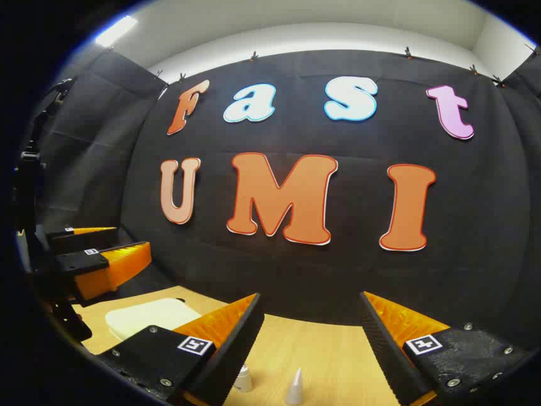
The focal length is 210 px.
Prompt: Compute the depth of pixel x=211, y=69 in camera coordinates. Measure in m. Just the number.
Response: 0.88

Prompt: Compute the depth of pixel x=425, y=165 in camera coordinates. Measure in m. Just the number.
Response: 0.48

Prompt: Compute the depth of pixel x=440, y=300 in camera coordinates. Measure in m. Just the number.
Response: 0.42

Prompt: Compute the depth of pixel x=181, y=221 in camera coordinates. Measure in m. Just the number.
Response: 0.80

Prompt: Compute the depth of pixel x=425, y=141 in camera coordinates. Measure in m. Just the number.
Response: 0.48

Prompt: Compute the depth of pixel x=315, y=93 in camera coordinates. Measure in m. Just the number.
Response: 0.63

